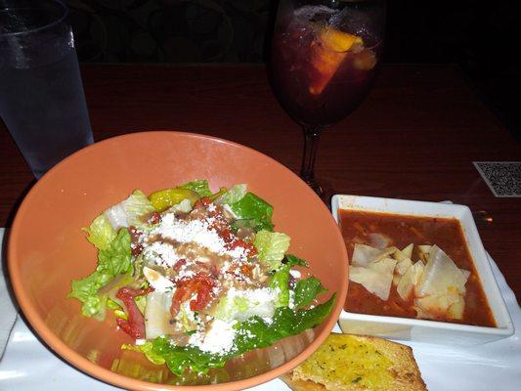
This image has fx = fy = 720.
how far is it the white square bowl located at (x=429, y=325) to the sliced tomato located at (x=132, y=312)
A: 8.2 inches B: 17.6 inches C: 3.8 inches
A: 8.2 inches
How much distance separates the camera from the red drink located at (x=322, y=64)?
A: 21.8 inches B: 47.7 inches
A: 21.8 inches
Compute the depth of the spot at pixel (x=83, y=309) in camera coordinates.
A: 40.9 inches B: 18.9 inches C: 27.8 inches
B: 18.9 inches
the depth at the white square bowl located at (x=429, y=325)?
A: 81.3 inches B: 40.4 inches C: 20.1 inches D: 10.0 inches
C: 20.1 inches
the camera and the spot at pixel (x=378, y=257) less than 10 inches apart?
A: Yes B: No
B: No
